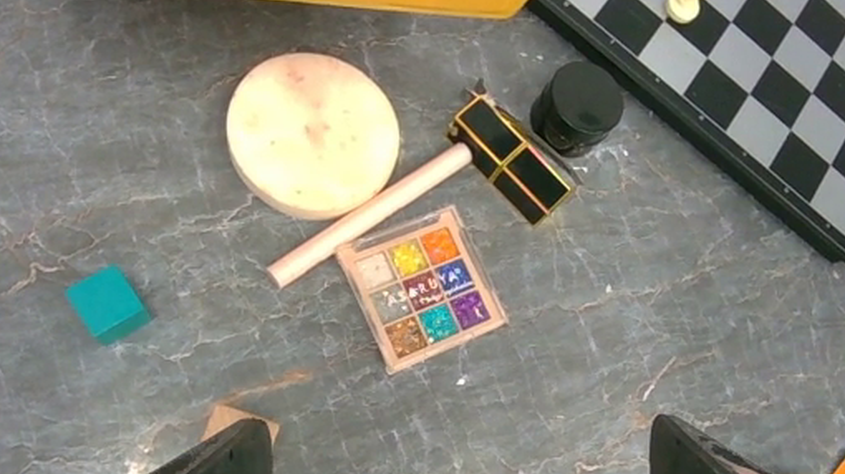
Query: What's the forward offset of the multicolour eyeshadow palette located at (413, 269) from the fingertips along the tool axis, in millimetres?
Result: 193 mm
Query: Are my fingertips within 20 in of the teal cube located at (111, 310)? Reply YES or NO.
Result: YES
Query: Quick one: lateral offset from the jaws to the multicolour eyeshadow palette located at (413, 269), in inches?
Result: left by 1.0 in
